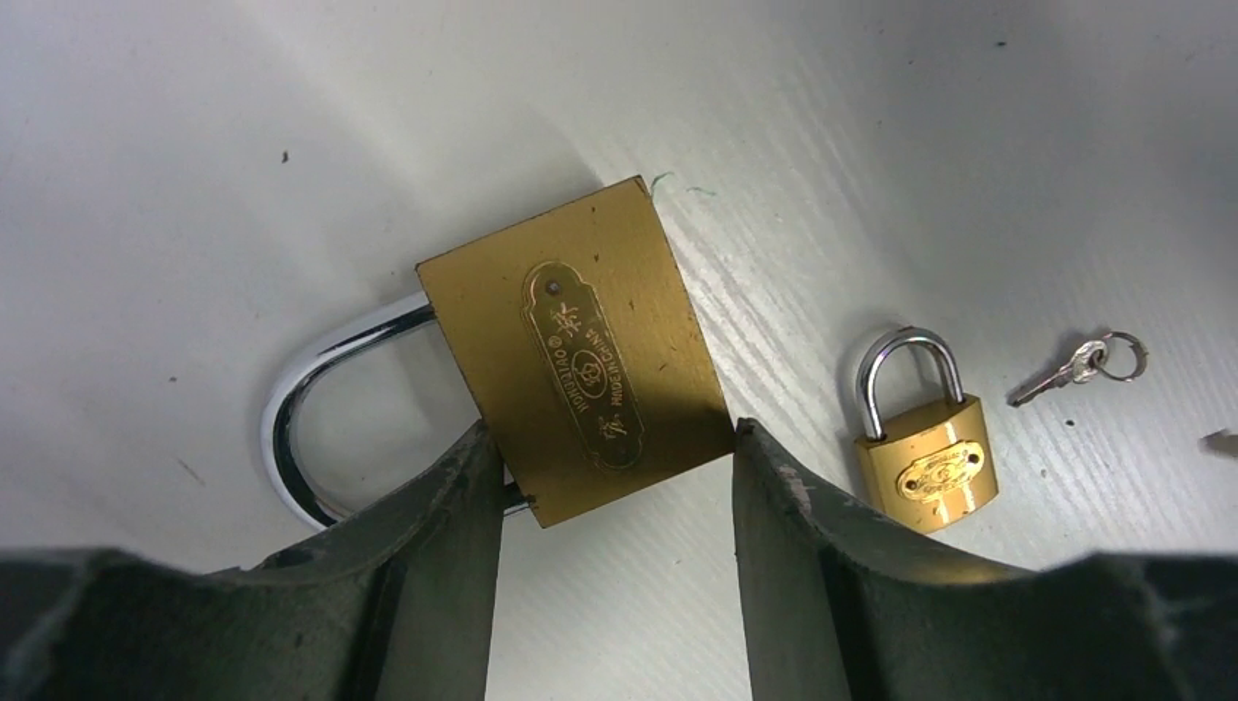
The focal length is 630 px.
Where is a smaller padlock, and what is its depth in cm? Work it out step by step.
Location: (926, 456)
Endpoints: (896, 331), (941, 526)
Apparent span = √((941 - 896)² + (526 - 331)²) = 200 px
Real span ≈ 5.6 cm
Distance = focal length × real span / apparent span = 630 × 5.6 / 200 = 17.6 cm
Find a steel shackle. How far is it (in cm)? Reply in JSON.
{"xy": [908, 336], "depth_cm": 17.3}
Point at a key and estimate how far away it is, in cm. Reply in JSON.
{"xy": [1085, 364], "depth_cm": 19.2}
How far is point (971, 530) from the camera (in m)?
0.194
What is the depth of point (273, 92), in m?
0.130
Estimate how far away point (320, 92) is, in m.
0.132
